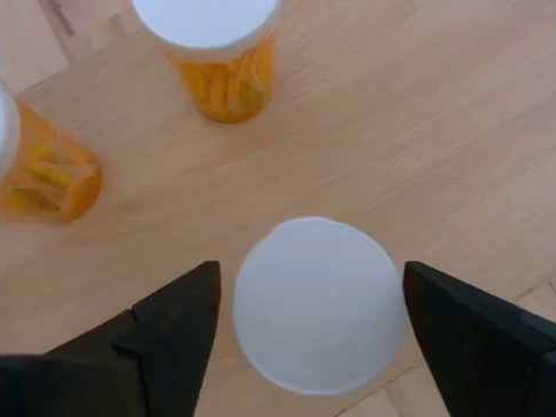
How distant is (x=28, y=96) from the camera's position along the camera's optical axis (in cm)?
17.9

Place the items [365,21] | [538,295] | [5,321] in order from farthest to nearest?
[538,295]
[365,21]
[5,321]

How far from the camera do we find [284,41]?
184 mm

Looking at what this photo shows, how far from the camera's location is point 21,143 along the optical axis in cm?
11.1

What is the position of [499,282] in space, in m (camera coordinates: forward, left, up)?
(0.167, -0.099, -0.033)

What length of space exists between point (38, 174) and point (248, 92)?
3.21 inches

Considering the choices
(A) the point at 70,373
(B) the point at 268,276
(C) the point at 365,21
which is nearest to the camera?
(A) the point at 70,373

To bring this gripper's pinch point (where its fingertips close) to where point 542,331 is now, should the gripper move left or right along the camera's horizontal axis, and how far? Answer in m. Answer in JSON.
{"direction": "right", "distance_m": 0.034}

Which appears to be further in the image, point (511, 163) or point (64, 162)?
point (511, 163)

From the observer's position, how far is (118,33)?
0.233m

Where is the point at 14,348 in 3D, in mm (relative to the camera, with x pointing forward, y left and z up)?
(162, 114, -60)

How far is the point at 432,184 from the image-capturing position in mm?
173

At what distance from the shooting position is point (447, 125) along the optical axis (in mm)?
177

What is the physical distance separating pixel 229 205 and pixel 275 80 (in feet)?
0.210

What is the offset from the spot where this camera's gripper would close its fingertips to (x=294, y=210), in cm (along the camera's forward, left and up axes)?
(6.2, 0.4, 1.8)

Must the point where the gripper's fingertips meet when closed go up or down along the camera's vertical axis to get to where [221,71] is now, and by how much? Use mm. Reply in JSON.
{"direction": "up", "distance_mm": 66}

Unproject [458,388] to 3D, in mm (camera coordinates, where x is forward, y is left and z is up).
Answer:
(80, -39, -39)

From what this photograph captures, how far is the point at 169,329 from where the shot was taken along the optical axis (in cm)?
6.9

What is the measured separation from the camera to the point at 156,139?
0.176 metres

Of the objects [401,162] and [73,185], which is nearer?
[73,185]

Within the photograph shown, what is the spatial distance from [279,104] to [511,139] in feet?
0.364

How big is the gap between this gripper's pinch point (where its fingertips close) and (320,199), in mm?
67

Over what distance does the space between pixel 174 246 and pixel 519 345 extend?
0.451ft

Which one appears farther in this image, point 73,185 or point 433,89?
point 433,89

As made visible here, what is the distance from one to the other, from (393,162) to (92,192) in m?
0.136

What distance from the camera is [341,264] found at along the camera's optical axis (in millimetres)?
99

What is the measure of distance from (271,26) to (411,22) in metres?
0.103
